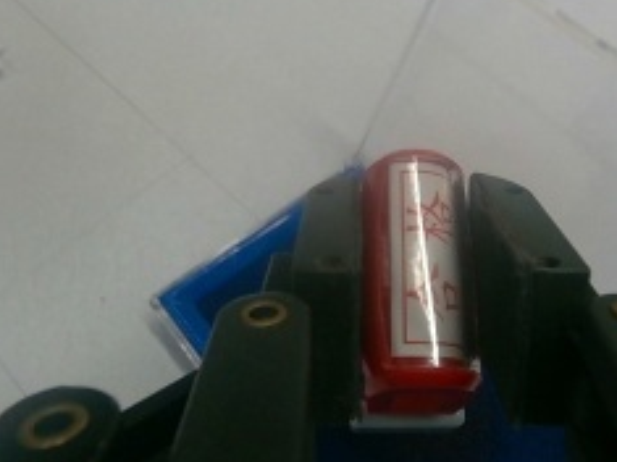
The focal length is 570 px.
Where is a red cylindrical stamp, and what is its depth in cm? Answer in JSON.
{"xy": [421, 371], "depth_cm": 8.5}
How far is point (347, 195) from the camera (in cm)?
10.2
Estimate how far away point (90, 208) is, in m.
0.210
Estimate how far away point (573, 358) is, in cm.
7.5
